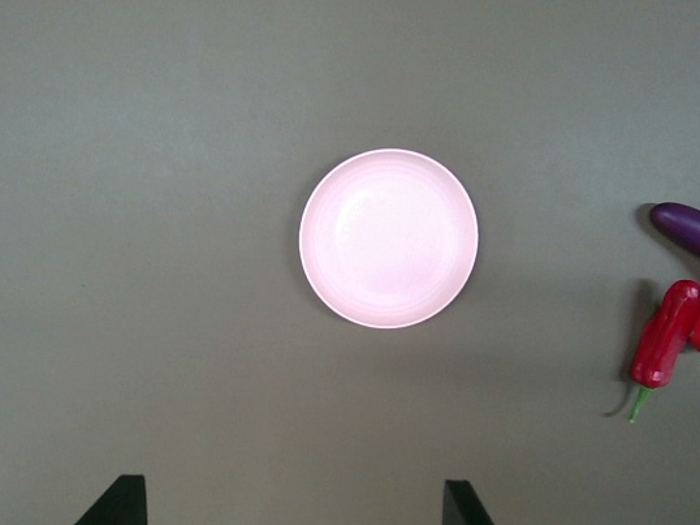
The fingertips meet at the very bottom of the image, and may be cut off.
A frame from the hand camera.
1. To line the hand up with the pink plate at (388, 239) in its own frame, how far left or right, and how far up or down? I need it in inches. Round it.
3 inches right; 5 inches up
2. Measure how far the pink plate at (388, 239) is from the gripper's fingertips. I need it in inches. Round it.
18 inches
